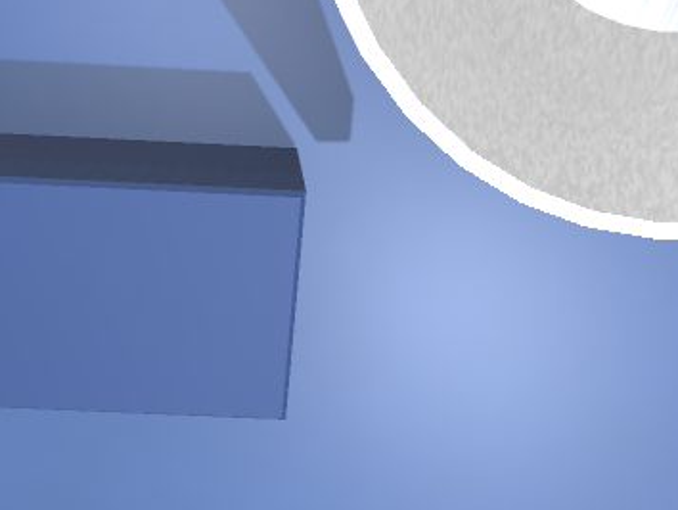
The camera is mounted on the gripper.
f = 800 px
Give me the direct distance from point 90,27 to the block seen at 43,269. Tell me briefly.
I get 5 cm.
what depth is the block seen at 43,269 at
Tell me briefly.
14 cm or so.
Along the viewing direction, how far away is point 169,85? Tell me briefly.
Maybe 16 cm.
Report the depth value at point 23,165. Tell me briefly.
Depth: 14 cm.
